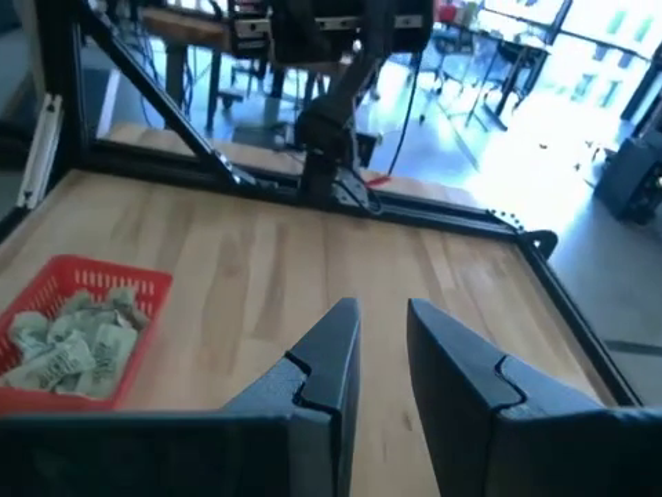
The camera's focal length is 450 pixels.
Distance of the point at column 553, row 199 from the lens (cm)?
311 cm

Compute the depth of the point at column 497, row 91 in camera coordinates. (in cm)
440 cm

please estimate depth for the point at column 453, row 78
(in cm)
433 cm

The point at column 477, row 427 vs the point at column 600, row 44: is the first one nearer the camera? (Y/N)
Y

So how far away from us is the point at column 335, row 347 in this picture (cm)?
8 cm

